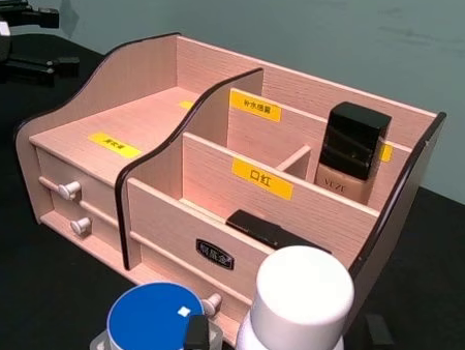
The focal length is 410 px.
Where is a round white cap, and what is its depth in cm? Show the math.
Location: (305, 290)
Opposite edges: (257, 292), (346, 314)
Size in pixels = sqrt((346 - 257)**2 + (314 - 292)**2) = 92 px
True size ~ 3.0 cm
Distance = focal length * true size / size in pixels = 410 * 3.0 / 92 = 13.4 cm
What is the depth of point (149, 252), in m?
0.311
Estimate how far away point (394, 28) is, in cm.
45.0
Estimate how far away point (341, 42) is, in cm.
49.2
